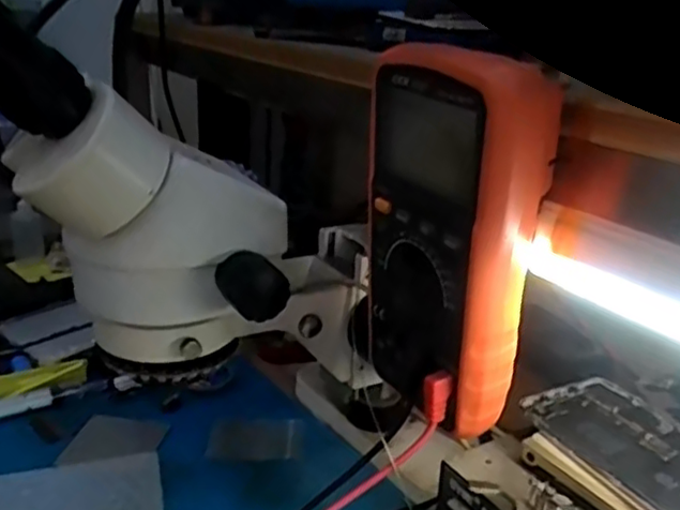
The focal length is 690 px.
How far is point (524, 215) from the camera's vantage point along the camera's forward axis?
11.64 inches

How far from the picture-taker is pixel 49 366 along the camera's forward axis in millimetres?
569

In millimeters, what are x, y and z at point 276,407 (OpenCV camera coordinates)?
(-52, 126, 570)

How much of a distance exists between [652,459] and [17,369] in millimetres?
480

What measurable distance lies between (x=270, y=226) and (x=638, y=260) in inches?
7.32

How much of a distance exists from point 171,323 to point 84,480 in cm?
15.5

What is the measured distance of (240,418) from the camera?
550 millimetres

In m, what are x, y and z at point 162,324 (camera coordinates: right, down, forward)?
(-0.099, 0.038, 0.383)

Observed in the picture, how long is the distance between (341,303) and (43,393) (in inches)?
10.82

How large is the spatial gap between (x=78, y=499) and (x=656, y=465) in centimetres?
34.5

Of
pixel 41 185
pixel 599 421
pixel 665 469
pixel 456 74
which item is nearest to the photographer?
pixel 456 74

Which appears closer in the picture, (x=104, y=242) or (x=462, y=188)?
(x=462, y=188)

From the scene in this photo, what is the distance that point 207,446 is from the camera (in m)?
0.522

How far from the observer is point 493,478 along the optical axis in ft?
1.248

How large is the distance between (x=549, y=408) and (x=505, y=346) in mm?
111

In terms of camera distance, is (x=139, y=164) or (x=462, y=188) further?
(x=139, y=164)

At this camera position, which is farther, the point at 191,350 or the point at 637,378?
the point at 637,378

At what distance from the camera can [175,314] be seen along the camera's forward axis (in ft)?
1.251

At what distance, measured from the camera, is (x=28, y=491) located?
0.449 metres

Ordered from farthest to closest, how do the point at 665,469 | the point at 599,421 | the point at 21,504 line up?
the point at 21,504
the point at 599,421
the point at 665,469

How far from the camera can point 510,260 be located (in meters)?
0.299

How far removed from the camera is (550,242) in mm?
313

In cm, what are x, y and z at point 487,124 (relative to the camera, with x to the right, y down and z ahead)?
(5.8, -5.1, 27.0)
